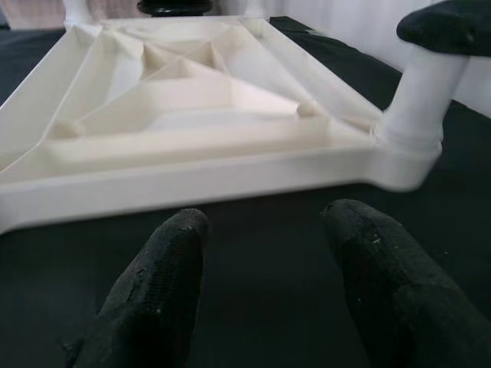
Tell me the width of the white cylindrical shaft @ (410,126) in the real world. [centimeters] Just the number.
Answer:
3.5
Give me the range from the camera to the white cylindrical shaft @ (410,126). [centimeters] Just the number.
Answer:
22.0
